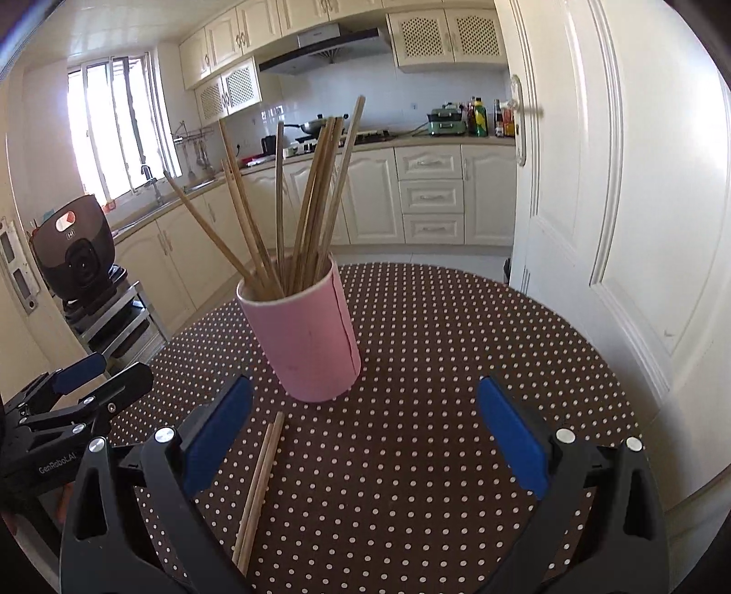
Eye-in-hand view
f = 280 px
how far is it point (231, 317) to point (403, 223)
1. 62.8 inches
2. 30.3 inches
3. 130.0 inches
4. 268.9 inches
1
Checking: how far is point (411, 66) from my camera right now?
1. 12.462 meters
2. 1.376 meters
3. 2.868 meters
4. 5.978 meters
2
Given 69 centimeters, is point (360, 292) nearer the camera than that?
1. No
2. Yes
2
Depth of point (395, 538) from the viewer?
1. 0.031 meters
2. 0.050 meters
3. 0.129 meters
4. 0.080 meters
3
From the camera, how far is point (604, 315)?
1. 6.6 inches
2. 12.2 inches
2
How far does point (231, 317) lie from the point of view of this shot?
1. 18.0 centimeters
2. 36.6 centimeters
2
